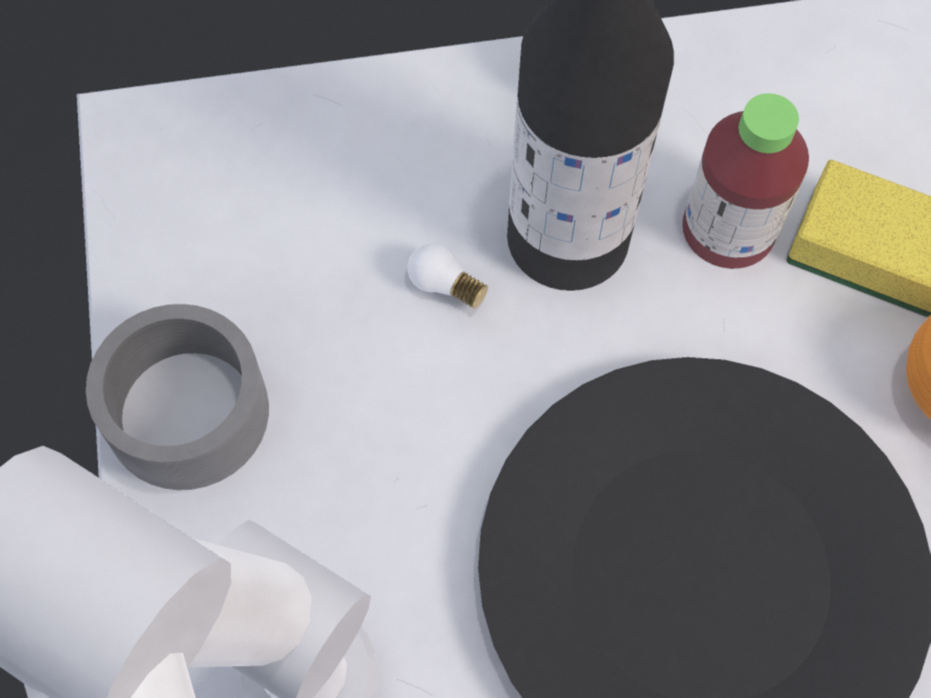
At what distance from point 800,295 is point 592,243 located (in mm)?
144

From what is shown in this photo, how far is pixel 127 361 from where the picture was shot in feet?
2.544

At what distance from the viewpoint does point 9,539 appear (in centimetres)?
35.2

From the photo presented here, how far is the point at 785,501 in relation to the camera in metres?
0.768

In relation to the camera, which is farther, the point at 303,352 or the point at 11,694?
the point at 11,694

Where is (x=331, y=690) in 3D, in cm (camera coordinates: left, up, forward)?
(6.6, -16.8, 66.9)

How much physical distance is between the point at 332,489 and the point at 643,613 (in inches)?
7.35

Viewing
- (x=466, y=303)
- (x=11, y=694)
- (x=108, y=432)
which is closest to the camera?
(x=108, y=432)

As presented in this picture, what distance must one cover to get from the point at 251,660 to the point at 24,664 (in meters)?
0.163

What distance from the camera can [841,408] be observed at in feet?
2.609

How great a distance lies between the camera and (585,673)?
0.722 metres

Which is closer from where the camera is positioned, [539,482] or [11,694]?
[539,482]

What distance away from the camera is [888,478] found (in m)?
0.759

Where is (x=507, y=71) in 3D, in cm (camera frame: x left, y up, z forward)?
(-2.8, 18.2, 89.1)

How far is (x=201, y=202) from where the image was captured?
848 millimetres

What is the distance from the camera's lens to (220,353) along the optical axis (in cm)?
79.4

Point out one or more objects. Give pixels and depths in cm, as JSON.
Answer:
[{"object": "bulb", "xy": [444, 275], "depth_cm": 80.2}]

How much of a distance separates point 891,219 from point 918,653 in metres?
0.254
